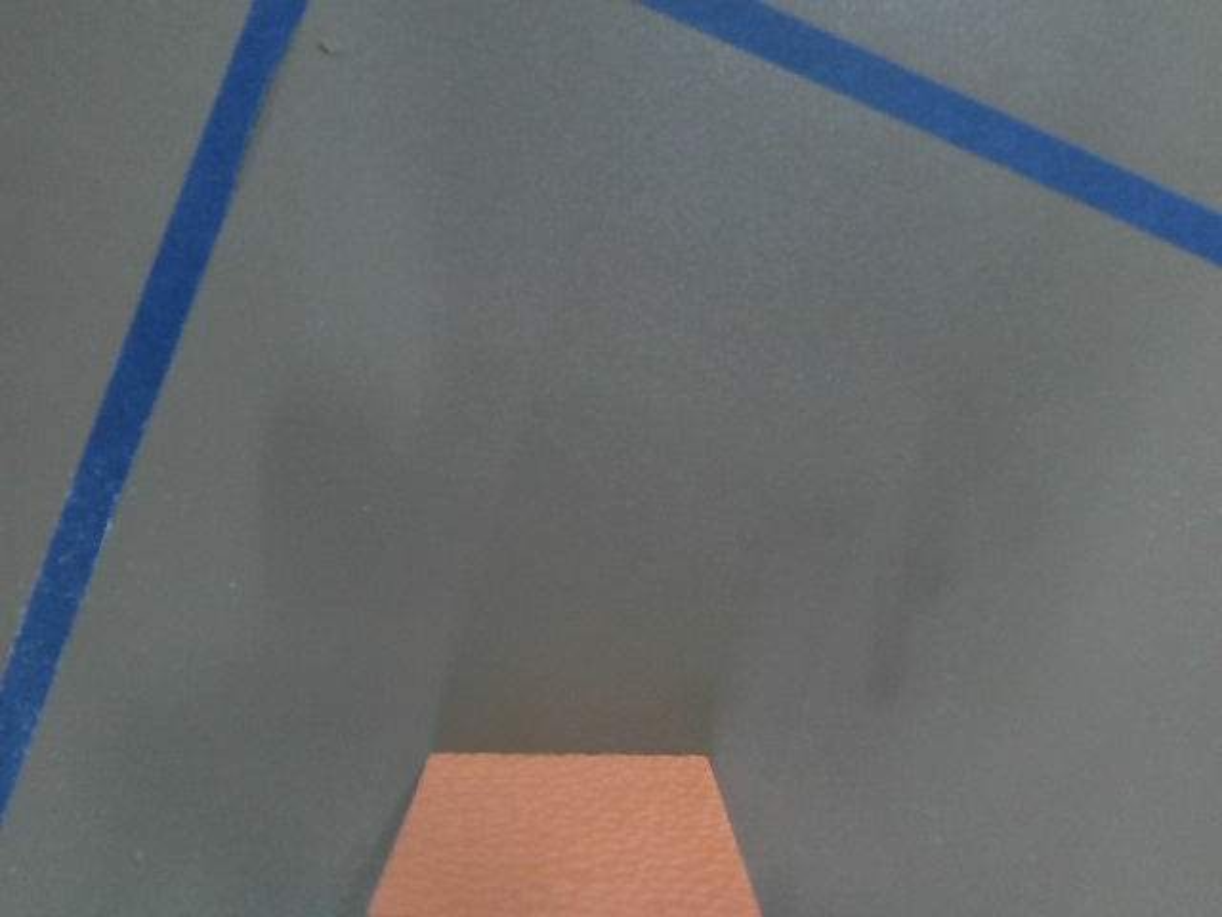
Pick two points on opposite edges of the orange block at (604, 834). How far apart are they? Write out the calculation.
Actual size ≈ 5.9 cm
Edges: (400, 834), (732, 834)
Size in pixels = 732 - 400 = 332 px
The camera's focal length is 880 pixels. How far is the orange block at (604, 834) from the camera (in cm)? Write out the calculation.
Depth = focal length · actual size / size in pixels = 880 · 5.9 / 332 = 15.6 cm
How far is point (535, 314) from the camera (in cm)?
18.2
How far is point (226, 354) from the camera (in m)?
0.18
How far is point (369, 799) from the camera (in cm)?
19.1
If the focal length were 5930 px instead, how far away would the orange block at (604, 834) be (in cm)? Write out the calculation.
Depth = focal length · actual size / size in pixels = 5930 · 5.9 / 332 = 105.4 cm
